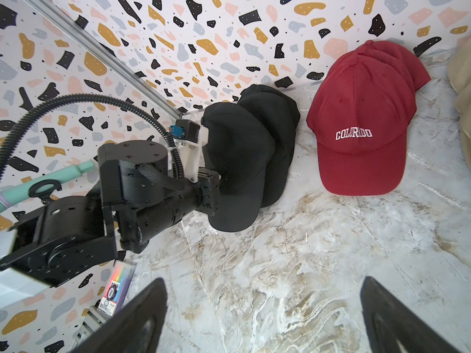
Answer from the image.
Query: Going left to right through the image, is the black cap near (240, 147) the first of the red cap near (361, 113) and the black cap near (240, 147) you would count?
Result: Yes
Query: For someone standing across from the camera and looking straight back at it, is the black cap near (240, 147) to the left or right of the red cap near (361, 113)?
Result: Right
